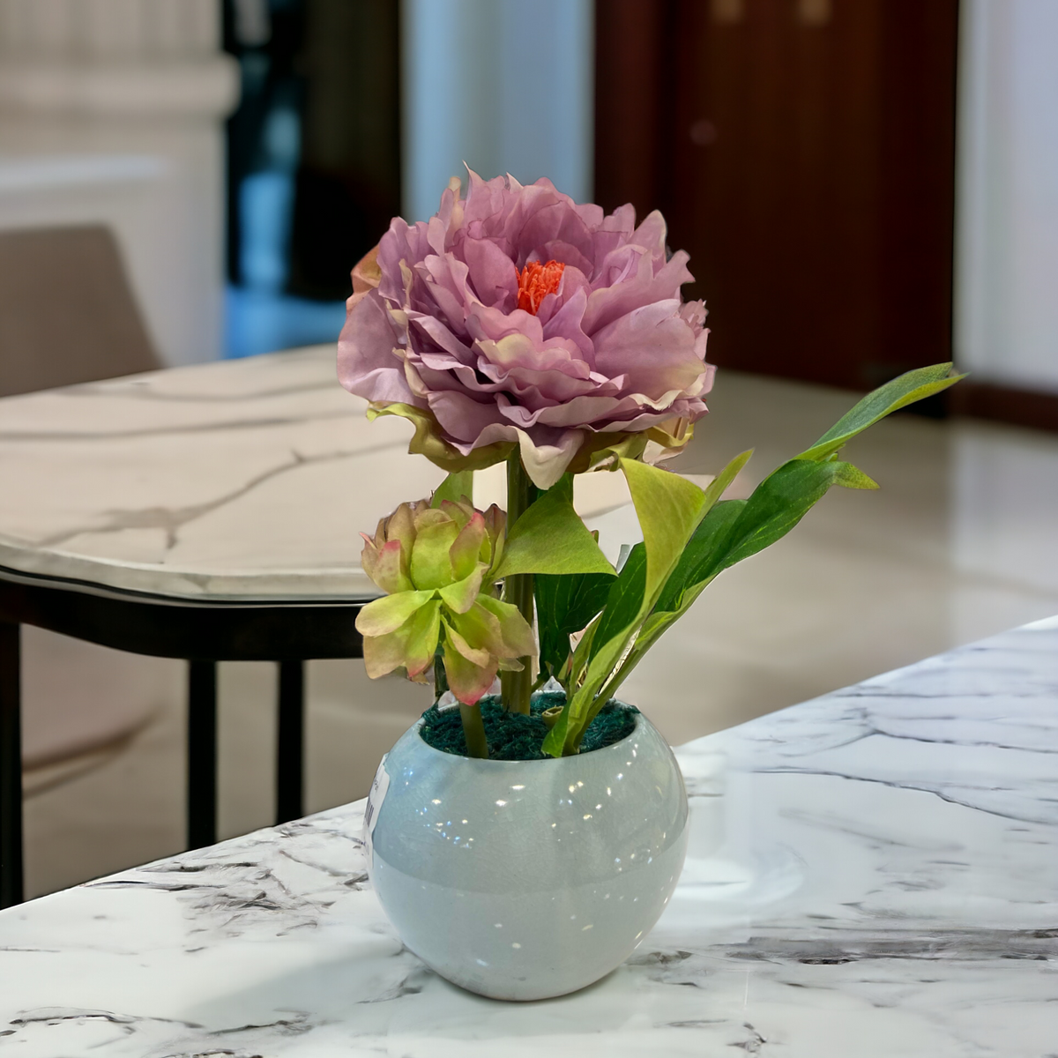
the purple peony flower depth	72.3 cm
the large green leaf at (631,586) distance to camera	80.5 cm
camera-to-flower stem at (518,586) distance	79.5 cm
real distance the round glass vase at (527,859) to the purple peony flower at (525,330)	19.6 cm
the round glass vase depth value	77.5 cm
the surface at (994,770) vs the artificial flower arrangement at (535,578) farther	the surface at (994,770)
